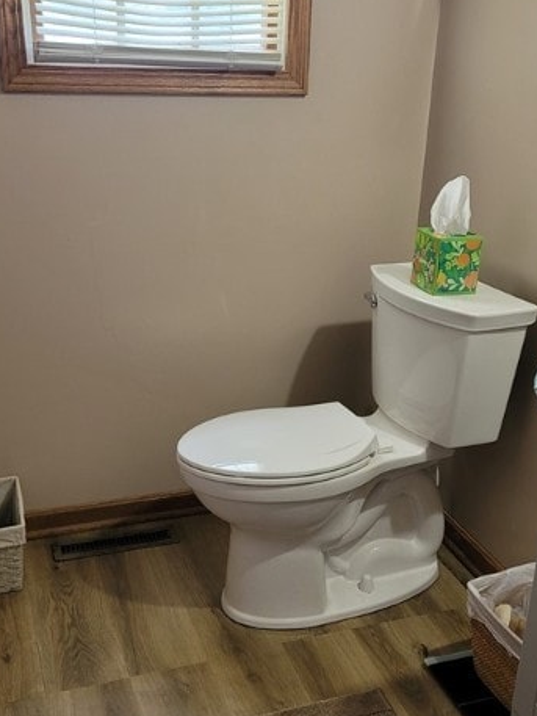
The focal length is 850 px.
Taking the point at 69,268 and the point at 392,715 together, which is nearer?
the point at 392,715

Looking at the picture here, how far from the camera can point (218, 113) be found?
2.30 m

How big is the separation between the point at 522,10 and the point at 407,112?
0.48m

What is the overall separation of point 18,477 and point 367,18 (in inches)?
63.0

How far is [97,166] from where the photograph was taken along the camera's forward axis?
2.24 m

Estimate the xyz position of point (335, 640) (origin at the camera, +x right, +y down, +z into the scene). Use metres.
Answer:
(0.17, 0.71, 2.12)

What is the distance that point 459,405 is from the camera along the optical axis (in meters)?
2.04

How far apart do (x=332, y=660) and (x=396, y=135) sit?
1.46 meters

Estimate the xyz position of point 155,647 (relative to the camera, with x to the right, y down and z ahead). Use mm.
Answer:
(-280, 719, 2071)

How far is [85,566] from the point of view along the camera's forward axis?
7.83 feet

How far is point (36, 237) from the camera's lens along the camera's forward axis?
2.24 metres

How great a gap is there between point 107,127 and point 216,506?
39.7 inches

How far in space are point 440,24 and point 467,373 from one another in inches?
40.2

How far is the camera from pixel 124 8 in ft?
7.10

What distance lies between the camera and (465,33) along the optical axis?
228 cm

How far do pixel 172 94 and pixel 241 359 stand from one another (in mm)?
772

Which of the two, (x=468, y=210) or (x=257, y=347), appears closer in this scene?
(x=468, y=210)

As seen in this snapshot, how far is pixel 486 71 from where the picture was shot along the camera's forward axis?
221 centimetres

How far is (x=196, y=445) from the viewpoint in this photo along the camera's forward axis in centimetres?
204

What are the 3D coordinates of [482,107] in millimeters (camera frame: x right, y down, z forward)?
(550, -640, 2231)

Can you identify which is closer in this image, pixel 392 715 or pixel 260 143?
pixel 392 715
